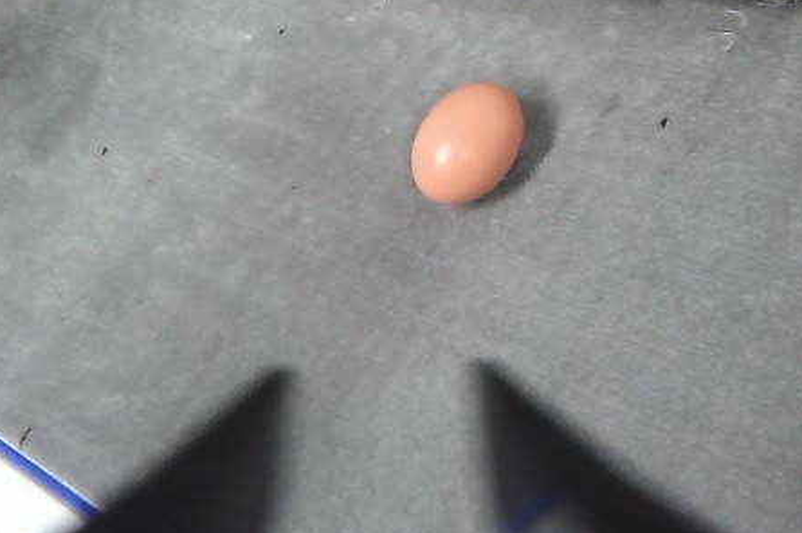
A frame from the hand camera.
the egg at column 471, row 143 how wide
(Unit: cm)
4.2 cm
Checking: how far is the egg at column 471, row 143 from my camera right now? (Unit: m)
0.339 m
